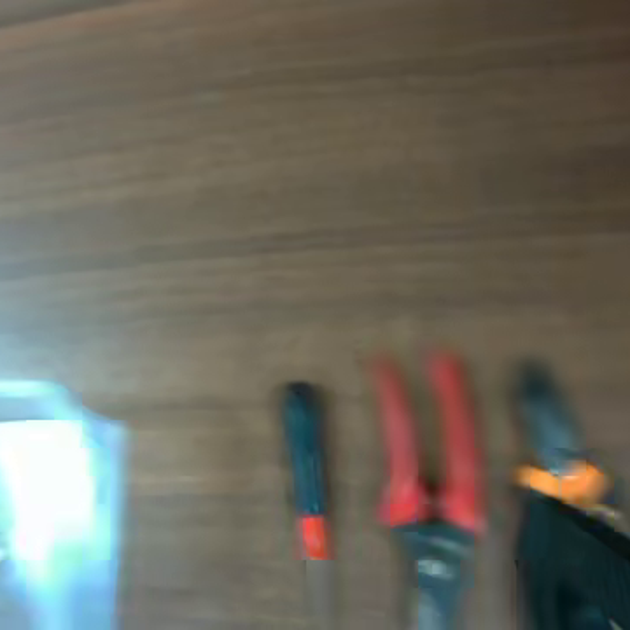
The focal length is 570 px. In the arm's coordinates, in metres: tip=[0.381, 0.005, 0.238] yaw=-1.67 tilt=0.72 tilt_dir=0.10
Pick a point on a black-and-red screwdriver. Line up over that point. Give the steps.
Black-and-red screwdriver: pixel (301, 473)
Where the gripper would land: (317, 489)
Error right in the picture ~ -0.009 m
Error up in the picture ~ 0.009 m
Picture right, in the arm's axes = (cos(yaw), sin(yaw)) = (cos(-1.67), sin(-1.67)) = (-0.099, -0.995)
Picture up, in the arm's axes = (-sin(yaw), cos(yaw)) = (0.995, -0.099)
Move = error right * picture right + error up * picture up = -0.009 * (-0.099, -0.995) + 0.009 * (0.995, -0.099) = (0.010, 0.008) m
Target = tip + move = (0.381, 0.005) + (0.010, 0.008) = (0.391, 0.013) m
Length of the move = sqrt(0.010**2 + 0.008**2) = 0.013 m
Lined up before moving (within 0.02 m)? 0.013 < 0.02, so yes
